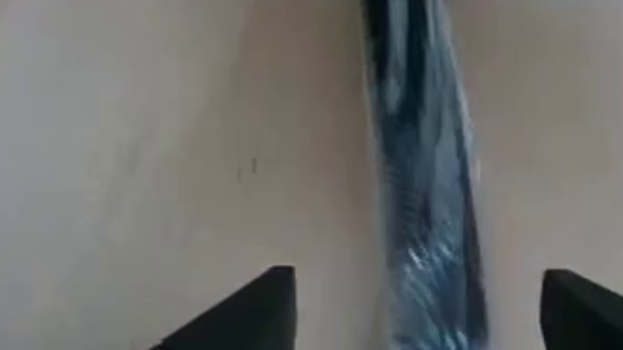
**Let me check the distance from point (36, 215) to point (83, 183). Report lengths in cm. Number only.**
1.0

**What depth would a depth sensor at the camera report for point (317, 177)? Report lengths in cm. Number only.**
13.9

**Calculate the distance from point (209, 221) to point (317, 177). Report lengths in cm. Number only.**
2.6

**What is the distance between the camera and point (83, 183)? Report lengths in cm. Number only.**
12.5

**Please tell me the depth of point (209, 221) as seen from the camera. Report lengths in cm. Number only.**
12.9

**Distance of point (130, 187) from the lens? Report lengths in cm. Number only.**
12.7

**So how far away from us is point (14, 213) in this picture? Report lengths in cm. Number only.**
11.9

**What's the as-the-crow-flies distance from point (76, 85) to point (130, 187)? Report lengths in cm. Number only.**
2.5

